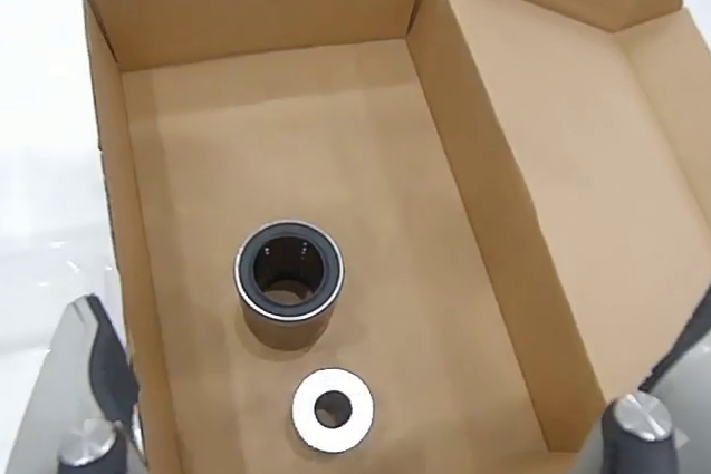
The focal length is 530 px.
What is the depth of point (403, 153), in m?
0.358
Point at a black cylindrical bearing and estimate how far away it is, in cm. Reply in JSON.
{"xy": [289, 281], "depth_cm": 29.9}
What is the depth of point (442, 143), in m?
0.364
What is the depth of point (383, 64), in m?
0.379
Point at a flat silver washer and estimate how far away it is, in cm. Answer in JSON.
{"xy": [330, 409], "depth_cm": 29.2}
